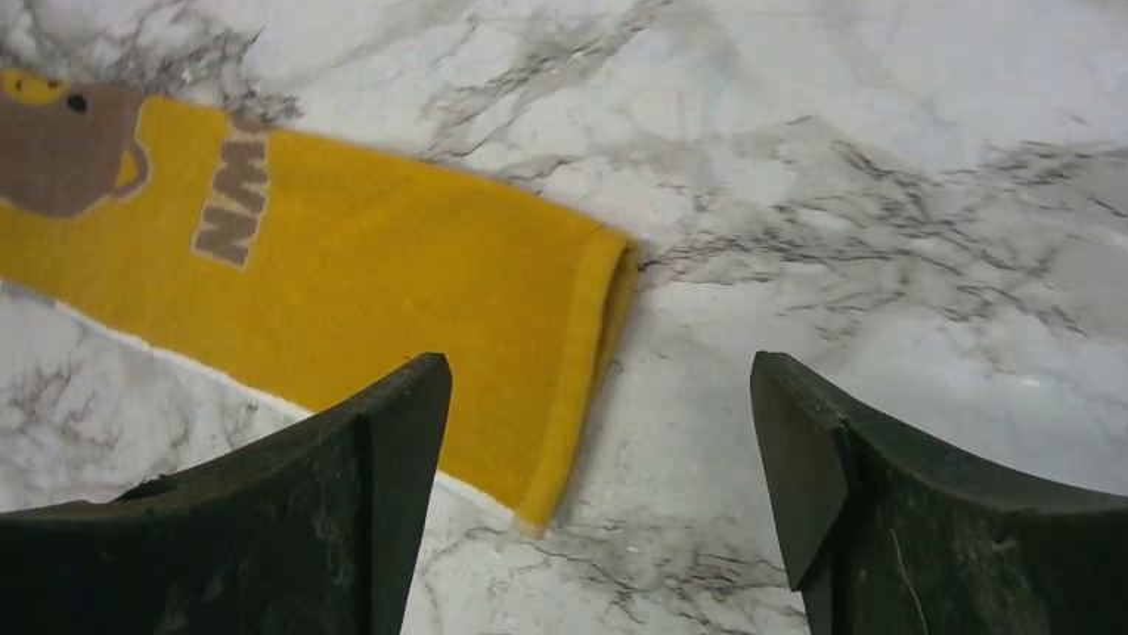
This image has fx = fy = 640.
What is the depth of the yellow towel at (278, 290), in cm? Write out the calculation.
Physical span ≈ 12.7 cm
Opposite edges: (242, 382), (338, 142)
Apparent span = √((338 − 242)² + (382 − 142)²) = 258 px
Depth = focal length × physical span / apparent span = 640 × 12.7 / 258 = 31.5 cm
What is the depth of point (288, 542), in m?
0.077
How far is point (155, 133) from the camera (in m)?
0.342
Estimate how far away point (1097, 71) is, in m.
0.200
